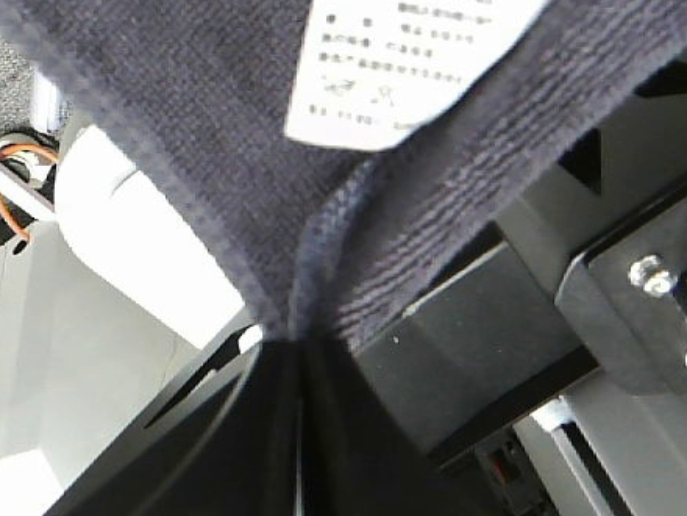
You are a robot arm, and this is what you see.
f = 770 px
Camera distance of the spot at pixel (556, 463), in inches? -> Roughly 12.8 in
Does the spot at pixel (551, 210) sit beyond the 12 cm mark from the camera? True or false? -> True
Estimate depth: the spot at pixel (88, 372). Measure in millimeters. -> Roughly 727 mm
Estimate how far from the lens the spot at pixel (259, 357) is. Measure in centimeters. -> Roughly 11.0 cm
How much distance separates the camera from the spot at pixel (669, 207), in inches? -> Roughly 6.7 in
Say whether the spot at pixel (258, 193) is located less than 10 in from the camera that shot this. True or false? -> True
